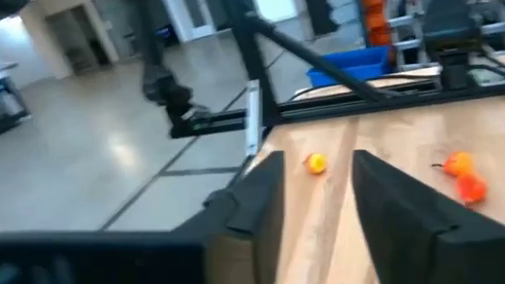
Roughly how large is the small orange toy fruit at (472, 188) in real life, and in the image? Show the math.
Actual size ~ 3.3 cm
Edge pixels: (472, 173), (472, 203)
Size in pixels = 203 - 173 = 30 px
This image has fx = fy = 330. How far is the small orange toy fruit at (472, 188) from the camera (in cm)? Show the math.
Distance = focal length * actual size / size in pixels = 330 * 3.3 / 30 = 36.3 cm
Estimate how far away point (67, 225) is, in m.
2.385
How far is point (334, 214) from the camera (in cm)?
42.1
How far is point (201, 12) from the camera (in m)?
5.299
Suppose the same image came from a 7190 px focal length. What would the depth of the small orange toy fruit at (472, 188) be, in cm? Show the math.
Distance = focal length * actual size / size in pixels = 7190 * 3.3 / 30 = 790.9 cm
